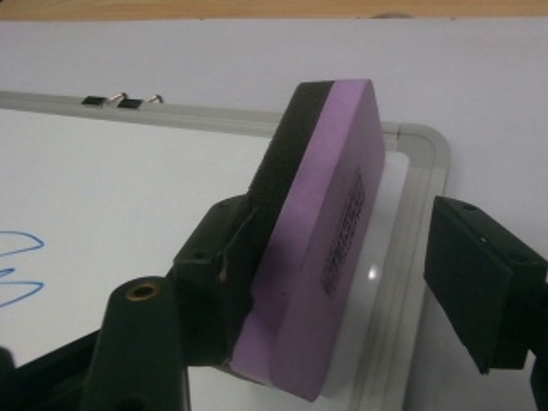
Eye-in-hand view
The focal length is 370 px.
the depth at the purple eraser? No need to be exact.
approximately 88 millimetres

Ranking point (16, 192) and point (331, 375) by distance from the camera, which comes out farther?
point (16, 192)

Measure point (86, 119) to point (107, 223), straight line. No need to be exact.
approximately 98 millimetres

